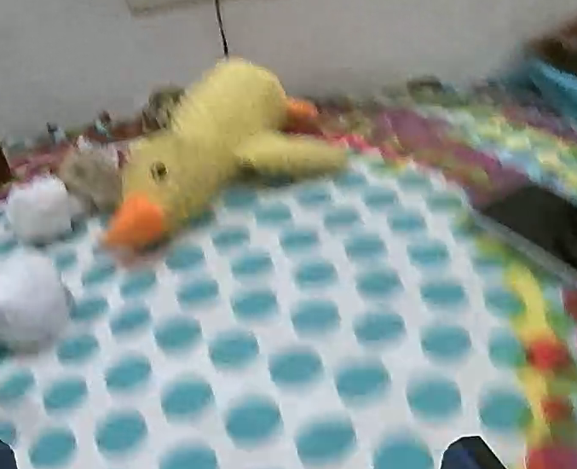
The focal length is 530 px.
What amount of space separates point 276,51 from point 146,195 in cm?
27.0

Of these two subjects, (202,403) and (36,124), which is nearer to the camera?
(202,403)

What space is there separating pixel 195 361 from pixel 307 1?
1.259 ft

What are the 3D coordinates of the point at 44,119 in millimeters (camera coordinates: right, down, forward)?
(-286, -144, 570)

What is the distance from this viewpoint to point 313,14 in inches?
19.42

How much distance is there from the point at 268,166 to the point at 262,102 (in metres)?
0.06

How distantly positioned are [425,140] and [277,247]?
18.0 centimetres

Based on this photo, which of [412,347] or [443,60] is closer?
[412,347]

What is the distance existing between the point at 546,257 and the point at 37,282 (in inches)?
10.96

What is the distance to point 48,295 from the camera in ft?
0.87

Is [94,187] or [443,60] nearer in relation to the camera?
[94,187]

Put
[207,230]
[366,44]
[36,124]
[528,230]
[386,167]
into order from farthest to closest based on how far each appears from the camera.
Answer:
[36,124]
[366,44]
[386,167]
[207,230]
[528,230]

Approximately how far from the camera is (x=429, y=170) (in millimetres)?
377

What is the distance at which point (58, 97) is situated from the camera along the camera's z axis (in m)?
0.55

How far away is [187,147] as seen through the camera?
0.33 metres

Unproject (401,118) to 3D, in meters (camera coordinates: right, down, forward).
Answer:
(0.103, -0.105, 0.459)

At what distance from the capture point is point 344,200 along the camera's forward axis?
1.157 feet

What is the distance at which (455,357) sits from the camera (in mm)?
229

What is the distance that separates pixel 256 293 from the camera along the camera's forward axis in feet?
0.93

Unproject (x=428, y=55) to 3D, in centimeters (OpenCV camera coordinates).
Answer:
(14.6, -18.6, 50.8)

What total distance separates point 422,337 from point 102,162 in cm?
24.5

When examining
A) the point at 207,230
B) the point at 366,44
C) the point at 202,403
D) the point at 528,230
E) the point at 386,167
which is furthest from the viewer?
the point at 366,44

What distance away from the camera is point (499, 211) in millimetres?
305
